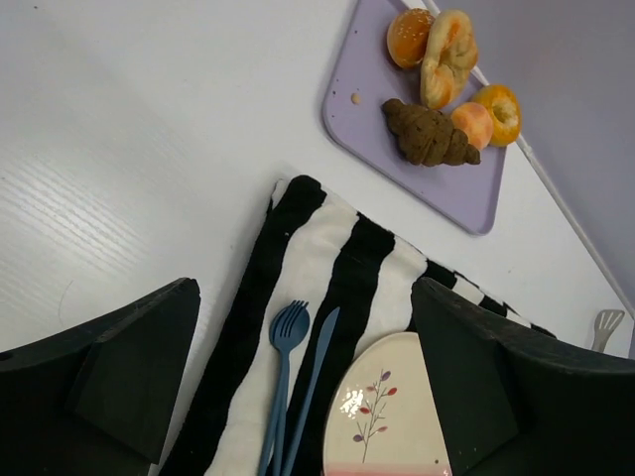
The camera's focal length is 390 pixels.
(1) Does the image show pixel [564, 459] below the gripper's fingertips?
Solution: Yes.
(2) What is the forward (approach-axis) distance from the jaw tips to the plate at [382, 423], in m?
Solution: 0.026 meters.
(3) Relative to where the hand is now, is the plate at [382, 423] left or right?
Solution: Right.
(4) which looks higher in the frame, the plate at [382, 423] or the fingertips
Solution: The fingertips.
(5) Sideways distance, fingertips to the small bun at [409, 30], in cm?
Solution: 10.9 centimeters to the right.
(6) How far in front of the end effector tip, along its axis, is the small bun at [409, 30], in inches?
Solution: 15.1 inches.
